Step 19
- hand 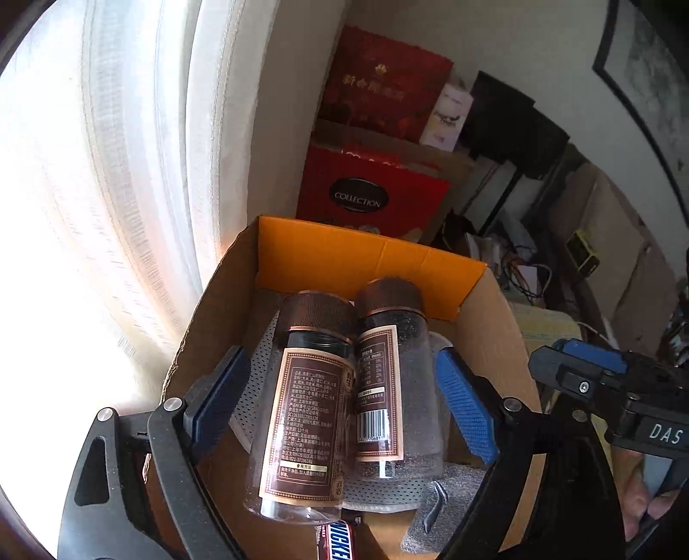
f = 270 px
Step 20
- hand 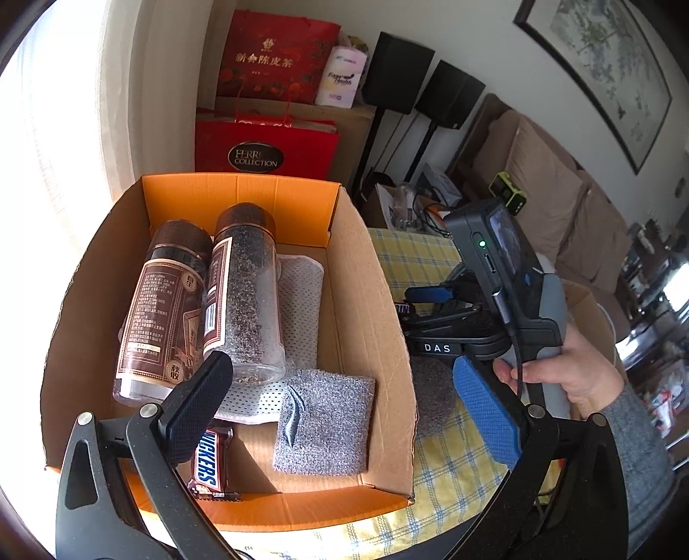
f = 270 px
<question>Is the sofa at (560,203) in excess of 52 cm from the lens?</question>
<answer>yep</answer>
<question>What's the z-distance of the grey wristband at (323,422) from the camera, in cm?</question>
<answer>17.9</answer>
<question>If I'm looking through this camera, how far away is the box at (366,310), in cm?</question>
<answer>22.8</answer>
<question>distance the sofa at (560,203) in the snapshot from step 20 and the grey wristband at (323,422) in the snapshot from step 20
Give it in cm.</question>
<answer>126.5</answer>
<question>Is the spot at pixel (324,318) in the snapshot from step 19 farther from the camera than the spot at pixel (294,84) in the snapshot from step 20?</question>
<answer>nope</answer>
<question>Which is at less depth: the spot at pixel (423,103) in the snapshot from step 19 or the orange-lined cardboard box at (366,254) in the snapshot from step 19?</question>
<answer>orange-lined cardboard box at (366,254) in the snapshot from step 19</answer>
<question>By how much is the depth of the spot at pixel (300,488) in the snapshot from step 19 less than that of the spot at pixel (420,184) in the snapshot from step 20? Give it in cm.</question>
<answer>98.5</answer>
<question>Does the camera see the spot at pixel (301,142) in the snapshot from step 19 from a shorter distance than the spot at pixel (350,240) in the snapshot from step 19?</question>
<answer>nope</answer>
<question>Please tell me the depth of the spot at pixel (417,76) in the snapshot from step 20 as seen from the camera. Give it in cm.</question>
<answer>54.2</answer>
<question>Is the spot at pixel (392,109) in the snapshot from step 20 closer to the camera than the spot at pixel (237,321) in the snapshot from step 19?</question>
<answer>nope</answer>
